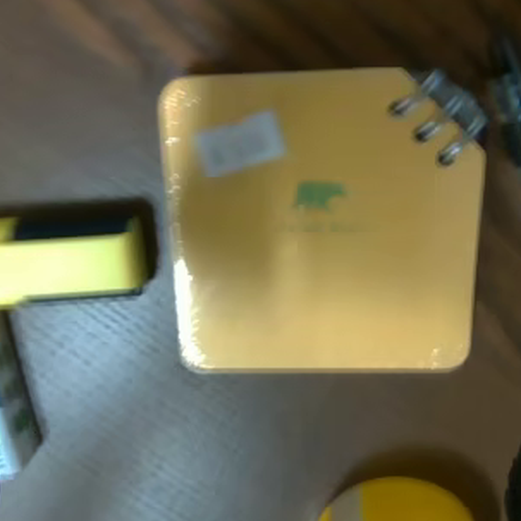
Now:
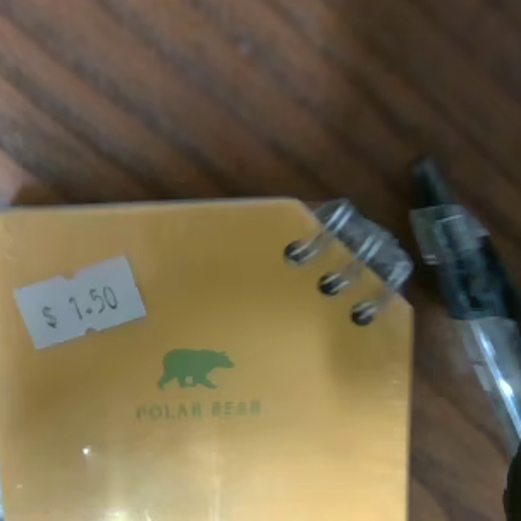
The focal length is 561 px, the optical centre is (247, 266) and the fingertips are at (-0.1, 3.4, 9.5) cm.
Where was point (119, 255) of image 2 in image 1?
[267, 109]
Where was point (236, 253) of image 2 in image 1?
[353, 108]
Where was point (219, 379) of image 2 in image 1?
[335, 205]
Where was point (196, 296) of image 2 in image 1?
[322, 141]
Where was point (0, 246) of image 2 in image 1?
[182, 101]
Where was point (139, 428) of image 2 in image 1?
[276, 240]
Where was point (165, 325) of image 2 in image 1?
[299, 163]
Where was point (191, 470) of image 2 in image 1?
[311, 273]
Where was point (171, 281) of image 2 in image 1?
[304, 129]
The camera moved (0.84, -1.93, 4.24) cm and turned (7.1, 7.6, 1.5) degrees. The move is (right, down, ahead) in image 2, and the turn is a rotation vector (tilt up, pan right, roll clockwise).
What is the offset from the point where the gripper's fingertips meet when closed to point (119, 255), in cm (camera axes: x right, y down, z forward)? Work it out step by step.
Match in image 1: (267, 109)
Lens distortion: small
With the camera's turn undone = (267, 109) rotated by (-7.1, -7.6, -1.5) degrees = (190, 182)
Parallax in y = 182 - 255 = -73 px
Pixels from centre = 182 - 266 = -84 px
Depth = (focal length * move down - pixels from centre * move ahead) / parallax = (561 * (-1.93) - (-84) * 4.24) / (-73) = (-1082.73 - (-356.16)) / (-73) = -726.57 / (-73) = 10.0 cm
Right of the camera = (x - centre x) * depth / focal length = (119 - 247) * 10.0 / 561 = -2.3 cm
Down from the camera = (y - centre y) * depth / focal length = (255 - 266) * 10.0 / 561 = -0.2 cm
From the fingertips = (right, down, depth) - fingertips = (-2.3, -0.2, 10.0) - (-0.1, 3.4, 9.5) = (-2.2, -3.6, 0.5) cm
Is that point where the fingertips would close? no
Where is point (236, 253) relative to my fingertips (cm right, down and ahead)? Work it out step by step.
Match in image 1: (353, 108)
Lens distortion: small
With the camera's turn undone = (353, 108) rotated by (-7.1, -7.6, -1.5) degrees = (272, 181)
Parallax in y = 181 - 253 = -72 px
Pixels from centre = 181 - 266 = -85 px
Depth = (focal length * move down - pixels from centre * move ahead) / parallax = (561 * (-1.93) - (-85) * 4.24) / (-72) = (-1082.73 - (-360.4)) / (-72) = -722.33 / (-72) = 10.0 cm
Right of the camera = (x - centre x) * depth / focal length = (236 - 247) * 10.0 / 561 = -0.2 cm
Down from the camera = (y - centre y) * depth / focal length = (253 - 266) * 10.0 / 561 = -0.2 cm
From the fingertips = (right, down, depth) - fingertips = (-0.2, -0.2, 10.0) - (-0.1, 3.4, 9.5) = (-0.1, -3.6, 0.5) cm
Is that point where the fingertips would close? no
